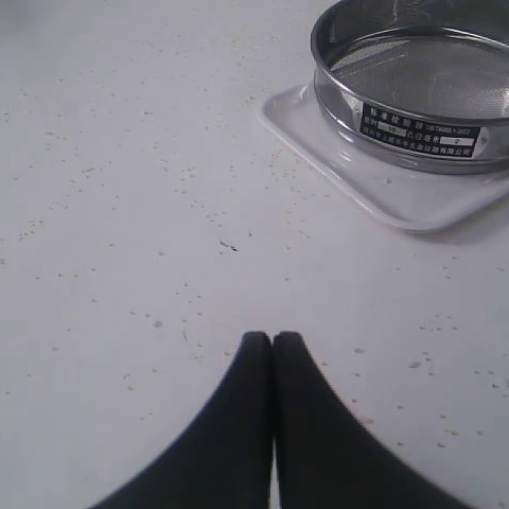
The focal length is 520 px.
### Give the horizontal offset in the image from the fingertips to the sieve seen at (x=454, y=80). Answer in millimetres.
154 millimetres right.

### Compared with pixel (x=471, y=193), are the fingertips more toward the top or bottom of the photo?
Bottom.

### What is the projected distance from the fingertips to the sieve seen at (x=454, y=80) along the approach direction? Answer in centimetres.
About 34.5 centimetres.

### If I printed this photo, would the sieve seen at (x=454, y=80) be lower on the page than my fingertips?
No.

